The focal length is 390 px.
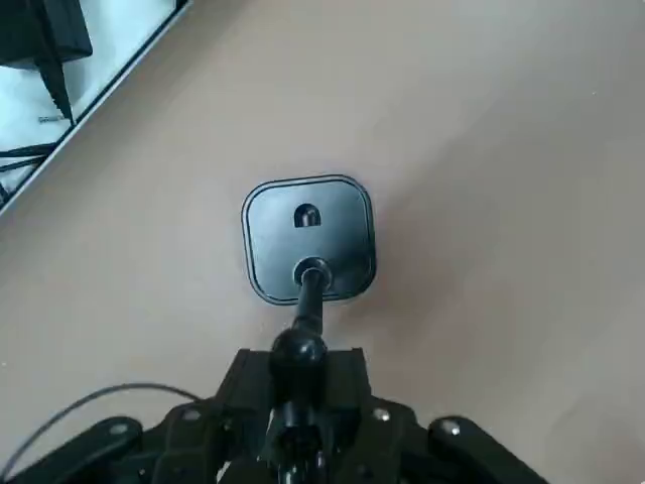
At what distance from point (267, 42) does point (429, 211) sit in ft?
0.754

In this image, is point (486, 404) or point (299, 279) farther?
point (486, 404)

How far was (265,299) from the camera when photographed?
0.382 meters

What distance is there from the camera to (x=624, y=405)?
409mm

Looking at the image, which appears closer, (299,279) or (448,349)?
(299,279)

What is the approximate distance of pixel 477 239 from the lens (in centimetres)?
39.4

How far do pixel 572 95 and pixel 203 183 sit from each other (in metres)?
0.378

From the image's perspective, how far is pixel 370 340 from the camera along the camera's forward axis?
401 millimetres

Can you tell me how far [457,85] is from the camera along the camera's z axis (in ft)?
1.256

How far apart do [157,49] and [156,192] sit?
13.8 centimetres

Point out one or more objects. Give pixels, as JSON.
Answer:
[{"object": "ball joint", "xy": [298, 348]}]

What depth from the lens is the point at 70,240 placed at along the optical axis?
15.34 inches

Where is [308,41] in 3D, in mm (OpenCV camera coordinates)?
(-16, -199, 378)

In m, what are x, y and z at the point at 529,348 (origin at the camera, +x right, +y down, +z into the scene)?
(0.212, 0.107, 0.403)

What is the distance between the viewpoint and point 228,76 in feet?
1.246

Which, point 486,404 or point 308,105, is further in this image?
point 486,404

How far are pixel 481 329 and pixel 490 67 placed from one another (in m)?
0.263

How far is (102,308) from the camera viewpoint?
39.5 cm
